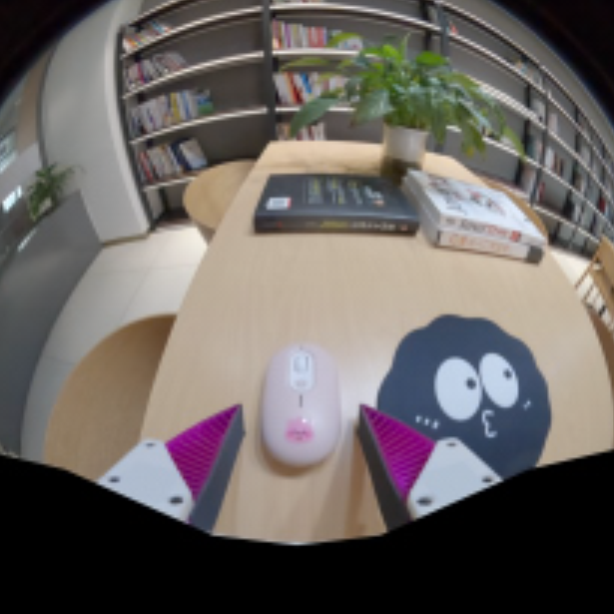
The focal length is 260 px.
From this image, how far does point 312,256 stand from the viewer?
0.340m

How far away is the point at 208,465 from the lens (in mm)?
90

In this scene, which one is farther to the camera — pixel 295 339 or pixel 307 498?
pixel 295 339

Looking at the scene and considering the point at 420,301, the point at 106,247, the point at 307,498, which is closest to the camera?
the point at 307,498

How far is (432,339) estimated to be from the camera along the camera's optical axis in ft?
0.810

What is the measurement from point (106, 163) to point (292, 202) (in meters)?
1.976

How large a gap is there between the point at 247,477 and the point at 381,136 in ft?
6.765

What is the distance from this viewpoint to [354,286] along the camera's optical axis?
0.993ft

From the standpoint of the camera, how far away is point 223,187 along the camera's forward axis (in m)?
0.717

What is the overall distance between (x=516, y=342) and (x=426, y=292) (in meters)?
0.139

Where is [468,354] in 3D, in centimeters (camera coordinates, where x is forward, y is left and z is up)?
(23.3, -17.0, -5.0)

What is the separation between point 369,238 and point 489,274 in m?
0.196

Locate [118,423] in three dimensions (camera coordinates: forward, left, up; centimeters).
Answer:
(28.4, 28.0, -17.5)

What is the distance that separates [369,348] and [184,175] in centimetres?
198.9

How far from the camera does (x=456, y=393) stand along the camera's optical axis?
206mm

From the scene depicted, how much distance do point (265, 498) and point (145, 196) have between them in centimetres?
225.7

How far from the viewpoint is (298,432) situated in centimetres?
16.2

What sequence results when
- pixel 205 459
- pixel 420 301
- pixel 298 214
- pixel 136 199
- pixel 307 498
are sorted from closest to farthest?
pixel 205 459, pixel 307 498, pixel 420 301, pixel 298 214, pixel 136 199

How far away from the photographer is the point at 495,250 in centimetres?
34.7

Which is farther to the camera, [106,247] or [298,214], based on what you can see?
[106,247]

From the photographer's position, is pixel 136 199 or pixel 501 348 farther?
pixel 136 199

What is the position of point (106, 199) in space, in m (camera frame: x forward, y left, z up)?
(1.527, 1.638, 0.894)

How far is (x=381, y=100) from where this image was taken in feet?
1.093
